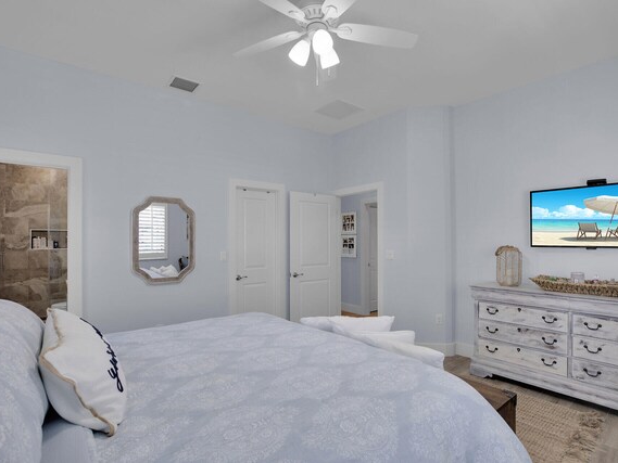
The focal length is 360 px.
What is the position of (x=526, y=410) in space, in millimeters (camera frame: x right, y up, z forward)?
(1600, -1320, 2615)

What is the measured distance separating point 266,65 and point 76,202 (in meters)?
2.01

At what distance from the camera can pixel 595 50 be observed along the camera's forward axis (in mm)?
2803

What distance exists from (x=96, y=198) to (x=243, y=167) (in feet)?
5.03

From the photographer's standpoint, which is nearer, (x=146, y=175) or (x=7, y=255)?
(x=146, y=175)

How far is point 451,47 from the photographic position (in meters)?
2.76

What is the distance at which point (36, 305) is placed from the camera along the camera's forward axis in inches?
199

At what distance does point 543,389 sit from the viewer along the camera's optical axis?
2.94 meters

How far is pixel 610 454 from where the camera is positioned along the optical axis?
208cm

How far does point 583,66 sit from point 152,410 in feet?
13.1

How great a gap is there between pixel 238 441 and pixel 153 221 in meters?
2.94

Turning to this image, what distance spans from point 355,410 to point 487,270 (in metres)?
3.01

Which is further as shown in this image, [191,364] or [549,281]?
[549,281]

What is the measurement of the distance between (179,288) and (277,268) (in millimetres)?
1196

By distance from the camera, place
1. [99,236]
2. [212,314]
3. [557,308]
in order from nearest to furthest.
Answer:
[557,308] < [99,236] < [212,314]

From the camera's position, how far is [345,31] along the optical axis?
2177 millimetres

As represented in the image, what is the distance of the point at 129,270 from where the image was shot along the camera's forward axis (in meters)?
3.42

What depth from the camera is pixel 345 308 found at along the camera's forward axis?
6.49 m

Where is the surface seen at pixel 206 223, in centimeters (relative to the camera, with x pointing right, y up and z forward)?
(-109, 8, 389)

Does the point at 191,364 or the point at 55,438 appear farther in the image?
the point at 191,364

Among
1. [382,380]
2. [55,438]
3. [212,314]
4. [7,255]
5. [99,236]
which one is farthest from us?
[7,255]

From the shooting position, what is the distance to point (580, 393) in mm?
2624

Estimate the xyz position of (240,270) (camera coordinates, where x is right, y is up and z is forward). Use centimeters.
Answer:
(-79, -45, 419)
